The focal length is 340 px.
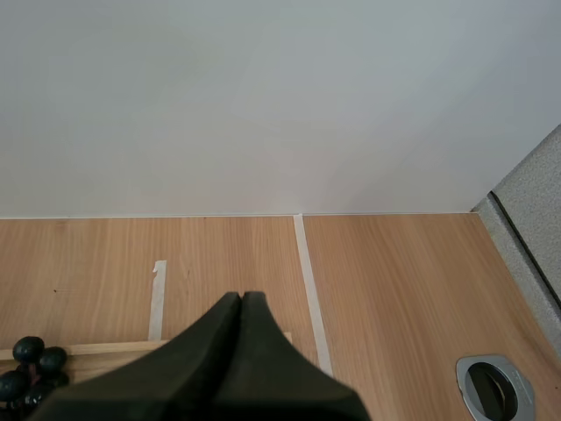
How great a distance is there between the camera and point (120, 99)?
274 millimetres

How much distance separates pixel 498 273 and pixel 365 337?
0.693 feet

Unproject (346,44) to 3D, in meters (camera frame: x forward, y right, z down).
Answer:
(0.260, 0.049, -0.130)

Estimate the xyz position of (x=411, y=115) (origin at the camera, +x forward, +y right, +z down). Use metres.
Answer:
(0.328, 0.125, -0.096)

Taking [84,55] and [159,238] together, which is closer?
[84,55]

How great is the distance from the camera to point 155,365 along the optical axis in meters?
0.062

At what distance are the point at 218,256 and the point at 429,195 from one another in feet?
0.919

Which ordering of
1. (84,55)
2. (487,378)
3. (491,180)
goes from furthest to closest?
(491,180), (487,378), (84,55)

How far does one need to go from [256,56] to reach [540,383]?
43.3cm

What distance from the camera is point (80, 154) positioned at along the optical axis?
31.6 centimetres

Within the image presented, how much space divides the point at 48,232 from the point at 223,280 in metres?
0.202

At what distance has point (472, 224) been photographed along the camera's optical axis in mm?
477

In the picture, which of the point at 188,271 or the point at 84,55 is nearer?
the point at 84,55

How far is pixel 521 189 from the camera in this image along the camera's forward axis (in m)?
0.420

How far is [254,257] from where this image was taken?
396mm

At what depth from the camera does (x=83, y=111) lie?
279 millimetres

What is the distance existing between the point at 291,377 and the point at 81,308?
347 millimetres

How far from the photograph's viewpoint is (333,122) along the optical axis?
324 millimetres

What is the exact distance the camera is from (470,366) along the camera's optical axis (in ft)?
1.172

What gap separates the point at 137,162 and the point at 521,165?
0.447 metres

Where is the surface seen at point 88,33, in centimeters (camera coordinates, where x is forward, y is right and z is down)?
(22.9, -13.2, -12.3)

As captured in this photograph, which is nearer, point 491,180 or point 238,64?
point 238,64

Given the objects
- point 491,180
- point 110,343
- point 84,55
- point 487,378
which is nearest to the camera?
point 84,55
